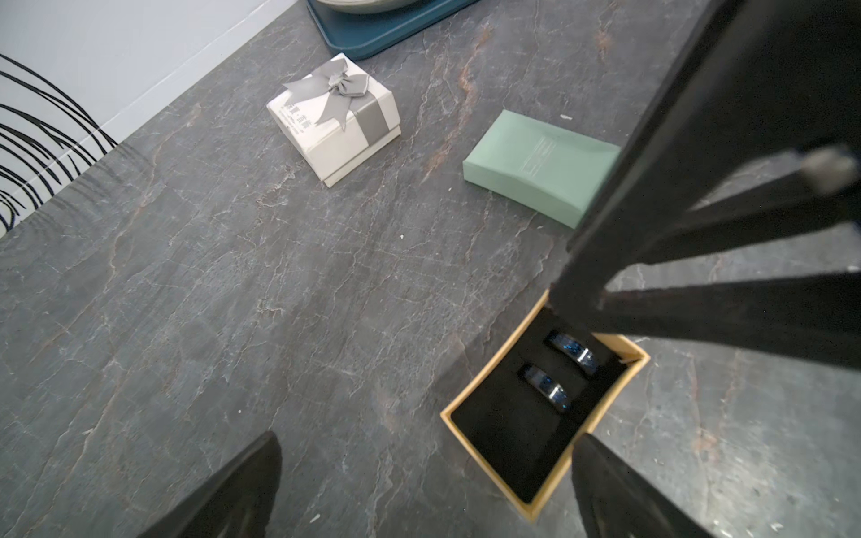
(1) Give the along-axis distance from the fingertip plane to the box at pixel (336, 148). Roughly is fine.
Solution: About 17 cm, forward only.
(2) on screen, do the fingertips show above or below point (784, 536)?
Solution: In the shot, the fingertips are above point (784, 536).
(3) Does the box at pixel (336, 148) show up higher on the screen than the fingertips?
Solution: Yes.
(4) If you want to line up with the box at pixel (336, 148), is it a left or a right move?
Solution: That's left.
